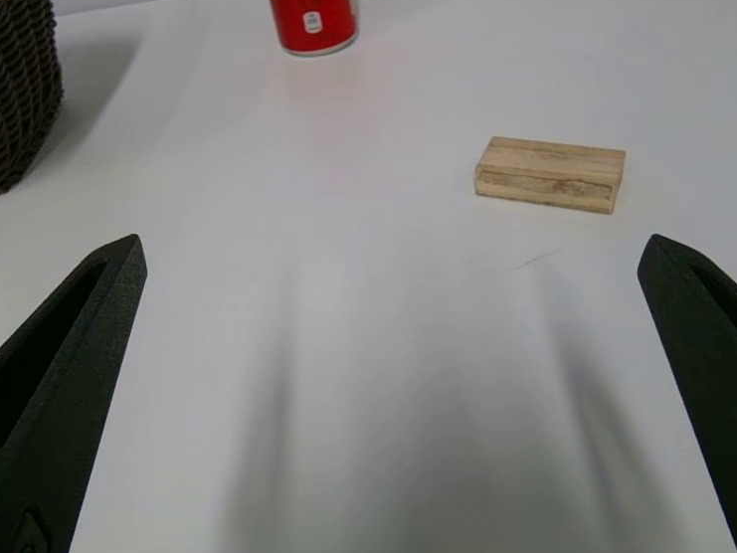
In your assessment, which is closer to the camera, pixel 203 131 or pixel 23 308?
pixel 23 308

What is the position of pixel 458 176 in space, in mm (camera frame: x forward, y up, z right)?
(332, 51, 45)

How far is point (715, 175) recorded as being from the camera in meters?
0.314

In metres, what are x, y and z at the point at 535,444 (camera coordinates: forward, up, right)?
(0.219, -0.056, 0.056)

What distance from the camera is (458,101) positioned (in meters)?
0.387

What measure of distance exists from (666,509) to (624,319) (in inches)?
3.05

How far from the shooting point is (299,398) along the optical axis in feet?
0.783

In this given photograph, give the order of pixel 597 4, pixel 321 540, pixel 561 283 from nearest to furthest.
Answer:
1. pixel 321 540
2. pixel 561 283
3. pixel 597 4

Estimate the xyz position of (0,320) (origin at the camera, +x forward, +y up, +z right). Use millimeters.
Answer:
(281, -20, -168)

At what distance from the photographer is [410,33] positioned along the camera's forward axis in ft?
1.528

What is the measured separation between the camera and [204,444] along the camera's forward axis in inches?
8.90

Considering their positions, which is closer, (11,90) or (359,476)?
(359,476)

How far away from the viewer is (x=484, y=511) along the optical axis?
0.664 ft

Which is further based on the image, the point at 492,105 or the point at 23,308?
the point at 492,105

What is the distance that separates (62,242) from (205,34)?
0.854 feet

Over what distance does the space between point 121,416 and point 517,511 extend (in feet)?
0.476

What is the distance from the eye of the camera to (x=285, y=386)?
0.243m

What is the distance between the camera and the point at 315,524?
203 millimetres

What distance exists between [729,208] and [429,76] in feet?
0.643

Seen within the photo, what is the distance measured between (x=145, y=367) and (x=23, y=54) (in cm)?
21.8

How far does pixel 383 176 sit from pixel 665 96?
168 millimetres

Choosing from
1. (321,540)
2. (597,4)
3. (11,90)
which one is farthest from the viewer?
(597,4)

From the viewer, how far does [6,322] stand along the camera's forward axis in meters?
0.279
